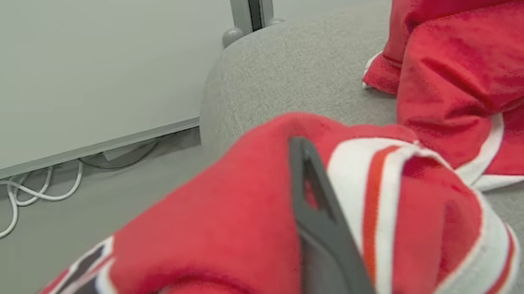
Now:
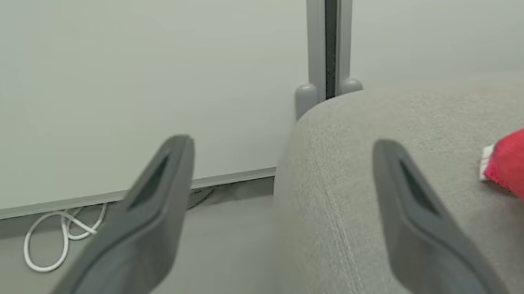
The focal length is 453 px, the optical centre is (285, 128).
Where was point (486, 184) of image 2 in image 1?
[368, 91]
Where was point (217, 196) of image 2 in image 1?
[163, 147]
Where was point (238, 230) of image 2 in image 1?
[184, 177]
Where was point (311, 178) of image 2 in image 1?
[222, 108]
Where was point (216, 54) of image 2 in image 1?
[136, 5]
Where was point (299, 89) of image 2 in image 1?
[226, 34]
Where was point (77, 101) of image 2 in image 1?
[1, 67]
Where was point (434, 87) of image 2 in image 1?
[337, 14]
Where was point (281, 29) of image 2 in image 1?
out of view
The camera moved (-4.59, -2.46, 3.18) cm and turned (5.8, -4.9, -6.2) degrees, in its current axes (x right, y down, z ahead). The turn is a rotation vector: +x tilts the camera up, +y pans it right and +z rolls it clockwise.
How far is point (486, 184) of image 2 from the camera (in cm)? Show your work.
Match in image 1: (368, 91)
Lens distortion: small
With the camera's turn undone = (368, 91) rotated by (-5.8, 4.9, 6.2) degrees = (410, 148)
Disparity in x = 410 − 486 = -76 px
Pixels from centre = 410 − 285 = 125 px
Depth = (focal length × move right − pixels from centre × move ahead) ÷ disparity = (453 × (-4.59) − 125 × 3.18) ÷ (-76) = (-2079.27 − 397.5) ÷ (-76) = -2476.77 ÷ (-76) = 32.6 cm
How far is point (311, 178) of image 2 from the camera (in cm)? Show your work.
Match in image 1: (222, 108)
Lens distortion: small
With the camera's turn undone = (222, 108) rotated by (-5.8, 4.9, 6.2) degrees = (261, 149)
Disparity in x = 261 − 311 = -50 px
Pixels from centre = 261 − 285 = -24 px
Depth = (focal length × move right − pixels from centre × move ahead) ÷ disparity = (453 × (-4.59) − (-24) × 3.18) ÷ (-50) = (-2079.27 − (-76.32)) ÷ (-50) = -2002.95 ÷ (-50) = 40.1 cm
